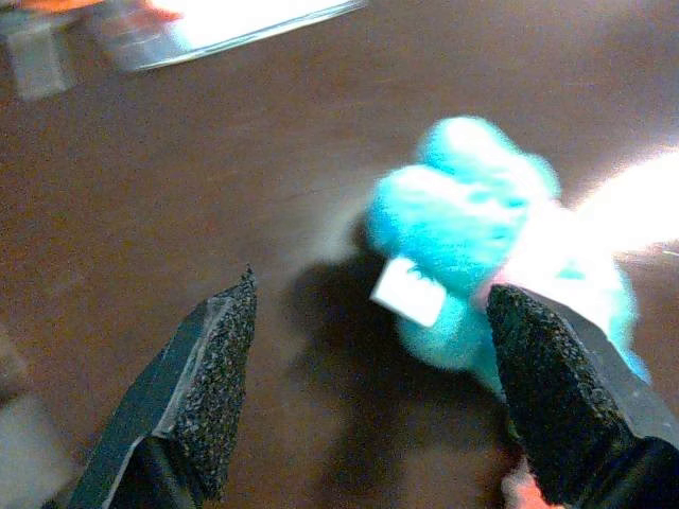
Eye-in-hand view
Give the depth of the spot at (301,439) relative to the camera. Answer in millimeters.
127 mm

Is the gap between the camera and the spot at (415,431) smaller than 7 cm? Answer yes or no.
no

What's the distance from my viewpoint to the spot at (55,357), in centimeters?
12.2 cm

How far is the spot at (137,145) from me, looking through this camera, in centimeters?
15.6 cm

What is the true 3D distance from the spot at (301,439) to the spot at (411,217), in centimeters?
7.2 cm

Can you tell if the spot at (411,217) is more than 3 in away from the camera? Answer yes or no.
yes

